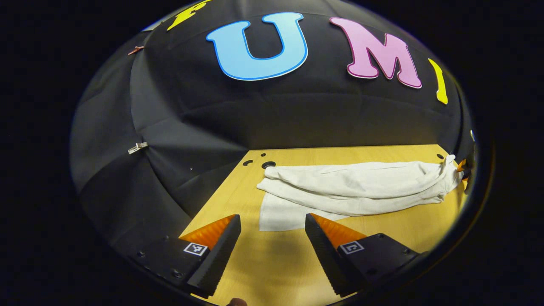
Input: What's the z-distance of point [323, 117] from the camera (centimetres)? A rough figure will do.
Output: About 44 centimetres
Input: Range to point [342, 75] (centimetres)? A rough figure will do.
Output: About 31 centimetres
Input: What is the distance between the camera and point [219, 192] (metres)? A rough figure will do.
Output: About 0.40 metres
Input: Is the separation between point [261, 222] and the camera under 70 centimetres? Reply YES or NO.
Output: YES
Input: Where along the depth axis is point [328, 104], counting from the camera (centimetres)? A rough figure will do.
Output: About 40 centimetres
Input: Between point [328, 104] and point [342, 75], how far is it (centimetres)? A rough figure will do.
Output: About 13 centimetres
